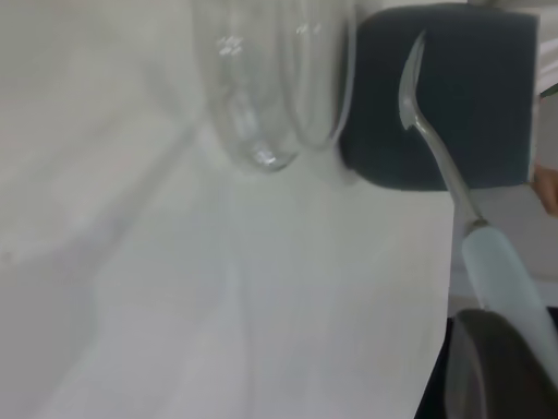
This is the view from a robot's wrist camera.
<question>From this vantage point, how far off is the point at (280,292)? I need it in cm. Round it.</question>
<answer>Looks like 28 cm.</answer>
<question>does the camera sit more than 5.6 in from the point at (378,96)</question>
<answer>yes</answer>
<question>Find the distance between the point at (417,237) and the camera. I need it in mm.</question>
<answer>620 mm from the camera.</answer>
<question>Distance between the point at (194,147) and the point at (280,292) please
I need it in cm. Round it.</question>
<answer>They're about 10 cm apart.</answer>
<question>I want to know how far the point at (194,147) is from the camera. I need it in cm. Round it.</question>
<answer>It's about 20 cm away.</answer>
